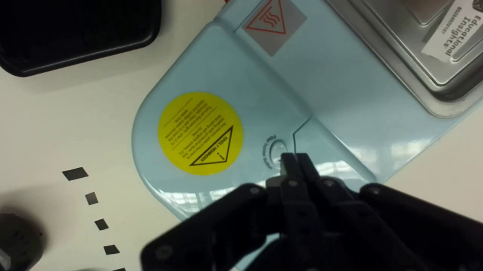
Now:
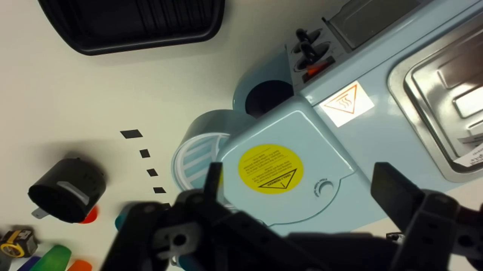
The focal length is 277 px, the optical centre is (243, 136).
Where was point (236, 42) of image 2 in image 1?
[181, 49]
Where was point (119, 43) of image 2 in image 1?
[55, 60]
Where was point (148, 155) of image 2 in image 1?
[95, 200]
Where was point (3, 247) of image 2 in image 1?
out of view
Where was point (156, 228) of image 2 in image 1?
on the gripper
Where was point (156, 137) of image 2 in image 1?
[104, 175]
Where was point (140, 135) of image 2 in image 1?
[85, 174]
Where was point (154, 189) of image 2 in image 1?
[105, 248]
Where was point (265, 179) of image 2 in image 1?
[196, 151]
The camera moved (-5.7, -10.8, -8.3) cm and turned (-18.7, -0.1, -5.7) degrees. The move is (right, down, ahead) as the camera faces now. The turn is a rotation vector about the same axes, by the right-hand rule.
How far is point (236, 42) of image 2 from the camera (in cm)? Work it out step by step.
In image 1: (181, 49)
Lens distortion: small
Corrected for the turn = (181, 49) rotated by (18.7, 0.1, 5.7) degrees = (186, -73)
Disparity in y = -73 - 42 = -115 px
Pixels from centre = -73 - 136 = -209 px
Depth = (focal length * move down - pixels from centre * move ahead) / disparity = (277 * (-10.8) - (-209) * (-8.3)) / (-115) = (-2991.6 - 1734.7) / (-115) = -4726.3 / (-115) = 41.1 cm
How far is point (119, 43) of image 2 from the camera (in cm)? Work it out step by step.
In image 1: (55, 60)
Lens distortion: small
Corrected for the turn = (55, 60) rotated by (18.7, 0.1, 5.7) degrees = (37, -74)
Disparity in y = -74 - 43 = -117 px
Pixels from centre = -74 - 136 = -210 px
Depth = (focal length * move down - pixels from centre * move ahead) / disparity = (277 * (-10.8) - (-210) * (-8.3)) / (-117) = (-2991.6 - 1743) / (-117) = -4734.6 / (-117) = 40.5 cm
